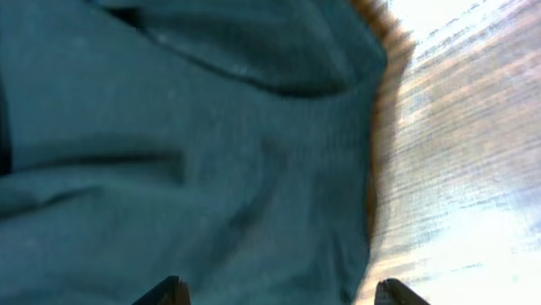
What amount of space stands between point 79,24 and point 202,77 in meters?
0.073

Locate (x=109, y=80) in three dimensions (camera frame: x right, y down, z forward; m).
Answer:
(-0.085, -0.038, 0.200)

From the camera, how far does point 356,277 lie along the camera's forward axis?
0.572 feet

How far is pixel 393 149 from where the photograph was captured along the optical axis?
14.5 cm

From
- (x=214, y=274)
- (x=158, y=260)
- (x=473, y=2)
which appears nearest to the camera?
(x=473, y=2)

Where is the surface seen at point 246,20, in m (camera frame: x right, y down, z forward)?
(-0.009, -0.052, 0.150)

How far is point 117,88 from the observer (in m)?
0.201

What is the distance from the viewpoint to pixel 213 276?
0.216m

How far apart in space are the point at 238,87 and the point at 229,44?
18 mm

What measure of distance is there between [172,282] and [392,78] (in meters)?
0.099

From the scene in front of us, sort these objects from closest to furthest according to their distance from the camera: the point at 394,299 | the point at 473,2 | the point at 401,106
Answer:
the point at 394,299 < the point at 473,2 < the point at 401,106

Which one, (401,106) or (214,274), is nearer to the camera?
(401,106)

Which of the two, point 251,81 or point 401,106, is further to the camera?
point 251,81

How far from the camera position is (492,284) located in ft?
0.477

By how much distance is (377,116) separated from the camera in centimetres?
14.3

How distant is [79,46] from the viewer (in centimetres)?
19.8

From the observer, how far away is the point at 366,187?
0.514 feet

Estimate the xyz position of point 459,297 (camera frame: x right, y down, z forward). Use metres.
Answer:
(0.081, 0.062, 0.156)

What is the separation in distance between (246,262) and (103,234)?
11.1 cm

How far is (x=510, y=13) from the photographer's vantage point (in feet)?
0.357

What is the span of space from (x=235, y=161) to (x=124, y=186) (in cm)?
7.9

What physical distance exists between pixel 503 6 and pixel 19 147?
11.81 inches

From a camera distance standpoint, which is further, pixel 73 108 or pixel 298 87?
pixel 73 108
